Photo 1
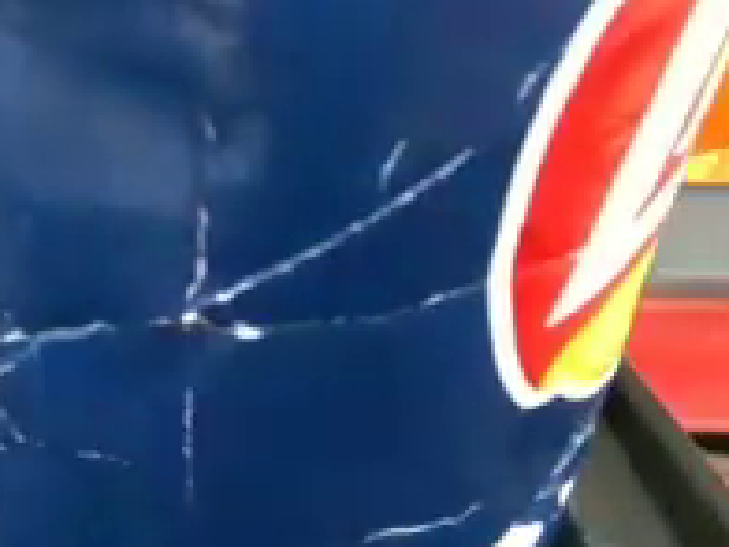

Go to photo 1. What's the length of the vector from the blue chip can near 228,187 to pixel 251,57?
0.3in
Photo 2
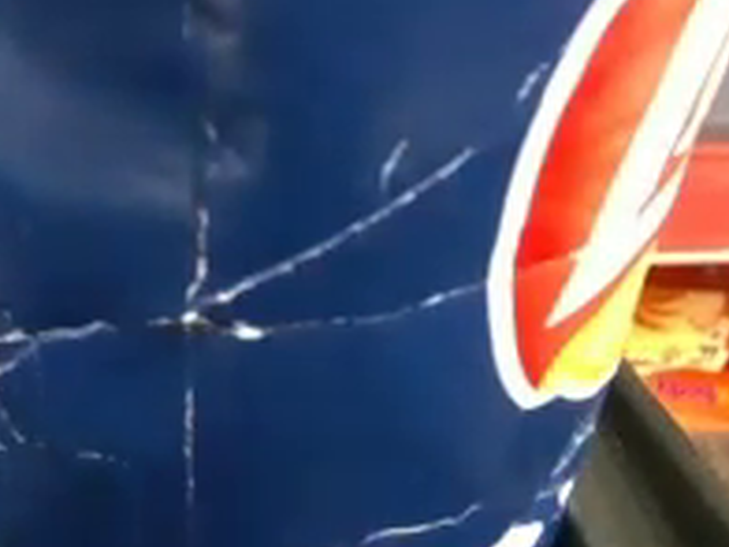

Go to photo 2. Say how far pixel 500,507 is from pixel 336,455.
0.6in
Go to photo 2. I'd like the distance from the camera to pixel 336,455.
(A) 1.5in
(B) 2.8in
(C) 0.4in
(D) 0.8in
(B)
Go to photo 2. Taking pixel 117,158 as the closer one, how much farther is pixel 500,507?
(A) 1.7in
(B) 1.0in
(B)
